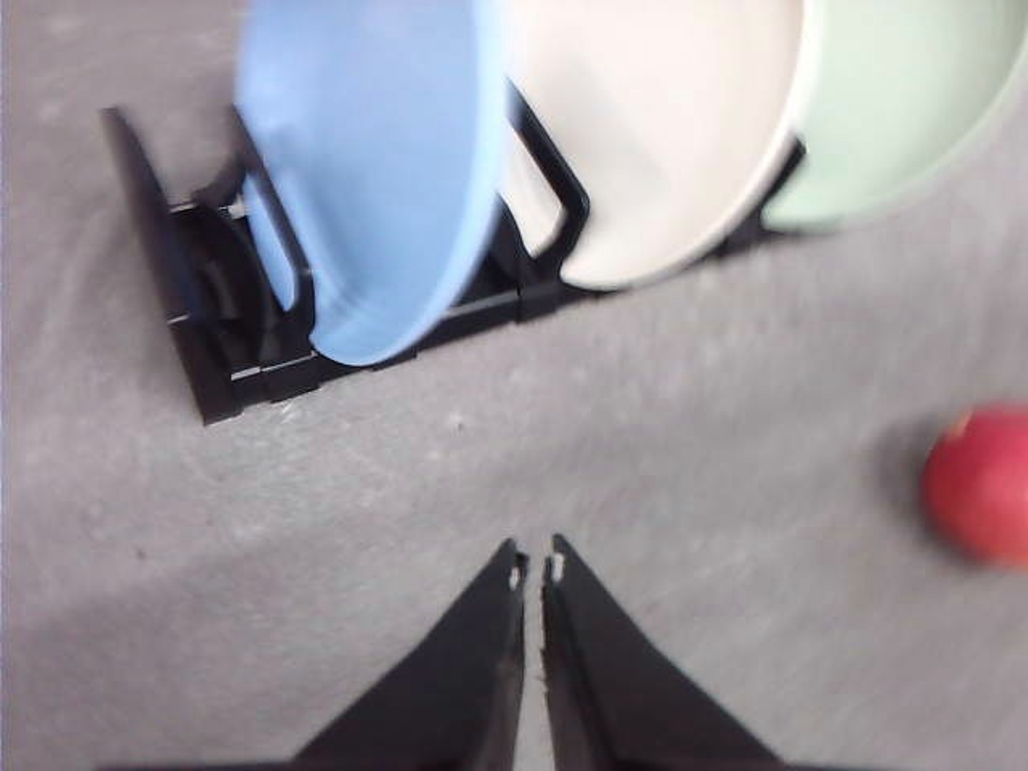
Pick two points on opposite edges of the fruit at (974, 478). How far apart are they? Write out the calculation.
Physical size ≈ 7.1 cm
Edge pixels: (974, 410), (974, 554)
Apparent size = 554 − 410 = 144 px
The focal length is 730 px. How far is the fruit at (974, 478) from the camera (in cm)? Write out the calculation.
Depth = focal length × physical size ÷ apparent size = 730 × 7.1 ÷ 144 = 36.0 cm
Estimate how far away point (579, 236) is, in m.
0.37
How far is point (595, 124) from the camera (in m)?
0.39
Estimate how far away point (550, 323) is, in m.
0.41
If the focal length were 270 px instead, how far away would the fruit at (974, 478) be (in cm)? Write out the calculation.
Depth = focal length × physical size ÷ apparent size = 270 × 7.1 ÷ 144 = 13.3 cm
